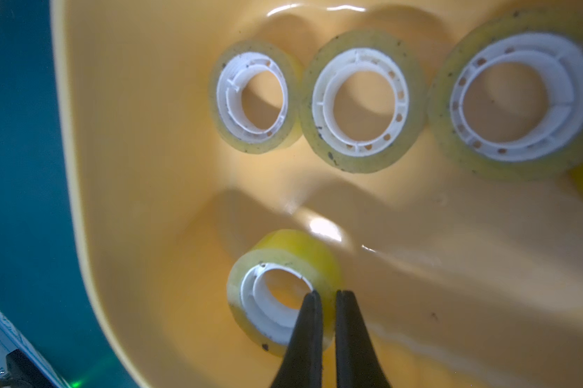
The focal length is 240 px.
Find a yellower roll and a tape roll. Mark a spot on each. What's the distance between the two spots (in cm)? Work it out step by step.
Yellower roll: at (252, 57), depth: about 9.4 cm
Tape roll: at (554, 41), depth: about 6.5 cm
Difference across the image: about 9.2 cm
Depth difference = 9.4 - 6.5 = 2.9 cm
Straight-line distance = sqrt(difference across the image^2 + depth difference^2) = sqrt(9.2^2 + 2.9^2) = 9.6 cm
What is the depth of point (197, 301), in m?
0.108
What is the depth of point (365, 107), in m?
0.097
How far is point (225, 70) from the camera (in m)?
0.096
